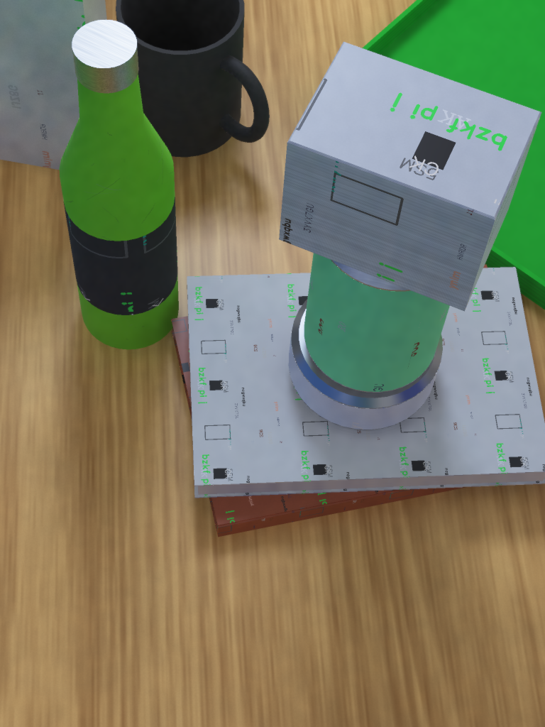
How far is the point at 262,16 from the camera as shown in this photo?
36.16 inches

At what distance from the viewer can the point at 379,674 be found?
2.256 feet

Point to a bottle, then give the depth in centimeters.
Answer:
(119, 197), 65.2 centimeters

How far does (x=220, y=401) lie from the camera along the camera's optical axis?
728 mm

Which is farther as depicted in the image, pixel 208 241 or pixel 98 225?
pixel 208 241

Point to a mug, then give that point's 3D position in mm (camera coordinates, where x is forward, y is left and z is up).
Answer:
[194, 79], at (789, 48, 175)

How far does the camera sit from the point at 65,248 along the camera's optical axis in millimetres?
813

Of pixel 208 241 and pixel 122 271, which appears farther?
pixel 208 241

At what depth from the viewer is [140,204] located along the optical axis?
0.659 meters

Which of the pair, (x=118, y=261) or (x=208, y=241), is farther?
(x=208, y=241)

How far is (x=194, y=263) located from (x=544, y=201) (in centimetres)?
23.5

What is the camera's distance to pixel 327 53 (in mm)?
904

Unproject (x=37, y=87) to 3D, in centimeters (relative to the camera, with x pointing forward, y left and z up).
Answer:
(77.4, 14.2, 16.7)

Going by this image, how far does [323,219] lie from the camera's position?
22.80 inches

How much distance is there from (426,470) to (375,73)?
242mm

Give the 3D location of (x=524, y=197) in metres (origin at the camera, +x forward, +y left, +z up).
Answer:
(0.846, -0.167, 0.110)

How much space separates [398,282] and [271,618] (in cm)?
21.4

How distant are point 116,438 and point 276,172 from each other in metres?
0.219

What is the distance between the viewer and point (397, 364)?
2.185 feet
